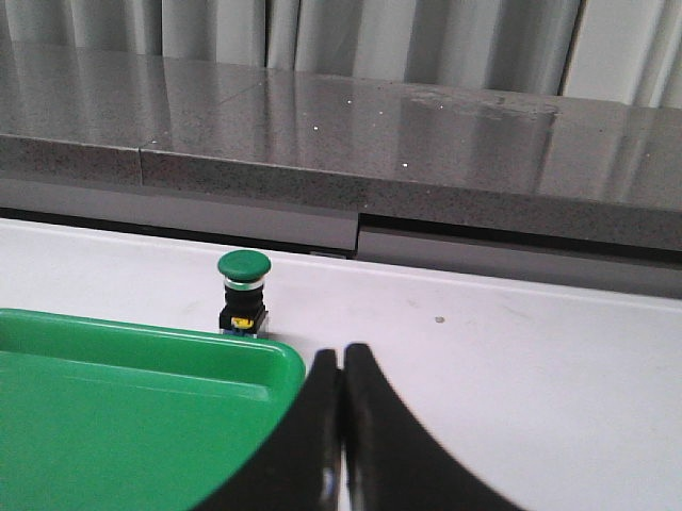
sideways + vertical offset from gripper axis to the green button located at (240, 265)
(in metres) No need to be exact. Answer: left 0.07, down 0.08
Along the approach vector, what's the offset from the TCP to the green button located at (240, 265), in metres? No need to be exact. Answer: 0.25
